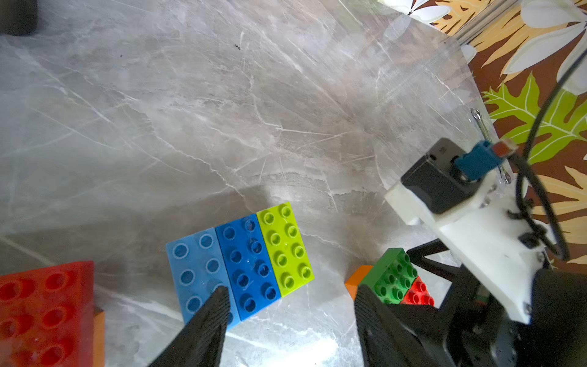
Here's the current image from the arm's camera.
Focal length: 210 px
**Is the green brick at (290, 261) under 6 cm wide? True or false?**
true

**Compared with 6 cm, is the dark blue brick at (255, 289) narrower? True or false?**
true

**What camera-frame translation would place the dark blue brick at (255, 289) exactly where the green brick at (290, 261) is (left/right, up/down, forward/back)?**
right: 2.5 cm; up: 1.2 cm; forward: 1.7 cm

